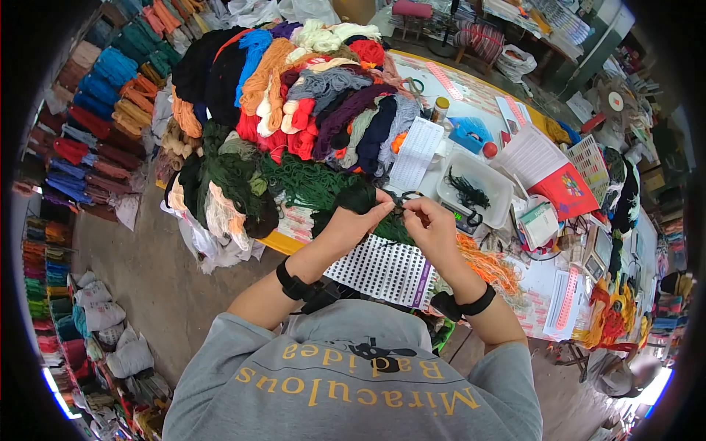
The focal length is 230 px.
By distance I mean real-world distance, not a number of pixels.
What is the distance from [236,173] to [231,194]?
79 millimetres

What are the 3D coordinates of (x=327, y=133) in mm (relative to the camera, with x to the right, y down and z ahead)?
(-87, -273, 649)

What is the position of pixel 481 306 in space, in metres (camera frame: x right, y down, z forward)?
(0.204, 0.135, 0.310)

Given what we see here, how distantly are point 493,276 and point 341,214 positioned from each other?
0.71 metres

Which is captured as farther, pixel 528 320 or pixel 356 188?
pixel 528 320

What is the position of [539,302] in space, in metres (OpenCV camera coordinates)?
(0.849, 0.368, 0.746)

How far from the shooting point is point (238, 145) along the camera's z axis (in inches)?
29.18

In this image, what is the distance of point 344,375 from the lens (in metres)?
0.22

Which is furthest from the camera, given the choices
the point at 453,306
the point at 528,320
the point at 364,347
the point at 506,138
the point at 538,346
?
the point at 538,346

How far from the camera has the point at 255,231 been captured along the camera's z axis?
809mm

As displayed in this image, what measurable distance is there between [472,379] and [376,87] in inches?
34.86

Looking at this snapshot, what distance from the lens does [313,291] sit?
0.35m

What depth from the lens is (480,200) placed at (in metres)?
0.74

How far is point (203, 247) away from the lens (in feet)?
3.72

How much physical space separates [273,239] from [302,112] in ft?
1.54

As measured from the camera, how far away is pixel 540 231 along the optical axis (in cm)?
68.4

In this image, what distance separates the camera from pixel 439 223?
0.30m

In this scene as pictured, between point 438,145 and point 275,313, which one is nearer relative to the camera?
point 275,313

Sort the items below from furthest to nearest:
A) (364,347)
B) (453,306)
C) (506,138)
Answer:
(506,138)
(453,306)
(364,347)

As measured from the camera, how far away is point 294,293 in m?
0.33

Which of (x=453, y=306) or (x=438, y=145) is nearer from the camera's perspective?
(x=453, y=306)

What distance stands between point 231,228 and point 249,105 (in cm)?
46.4

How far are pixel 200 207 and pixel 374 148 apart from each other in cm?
73.1
